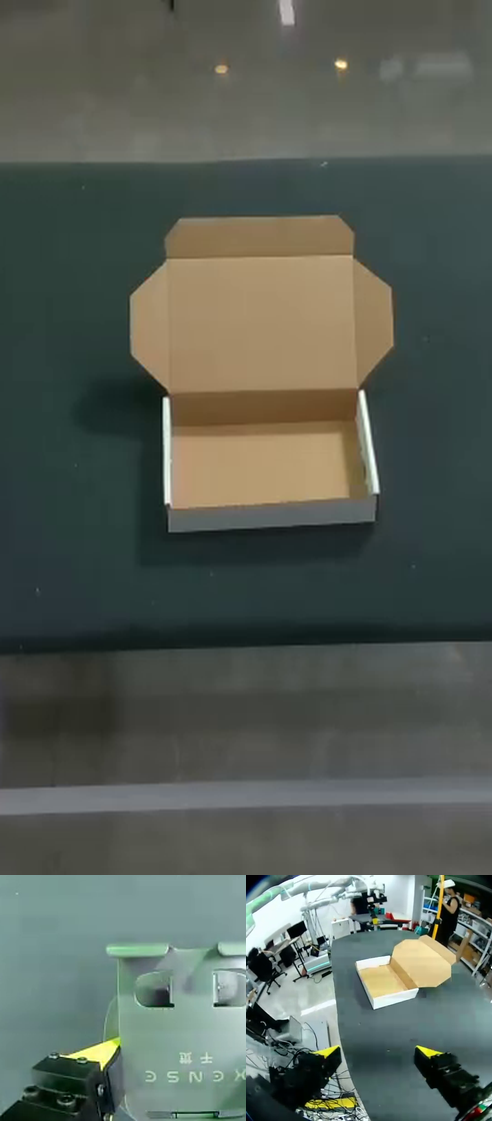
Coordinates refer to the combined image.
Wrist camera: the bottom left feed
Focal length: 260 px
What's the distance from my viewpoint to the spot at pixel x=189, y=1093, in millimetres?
Depth: 96 millimetres.
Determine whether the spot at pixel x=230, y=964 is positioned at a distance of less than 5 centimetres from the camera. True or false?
false
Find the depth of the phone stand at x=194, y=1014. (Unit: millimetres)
It's about 93 millimetres away.
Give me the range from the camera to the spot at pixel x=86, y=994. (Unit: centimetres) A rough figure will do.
28 centimetres, roughly.
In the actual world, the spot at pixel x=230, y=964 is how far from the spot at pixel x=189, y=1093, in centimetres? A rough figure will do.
5 centimetres
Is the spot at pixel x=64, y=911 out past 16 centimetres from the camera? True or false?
true
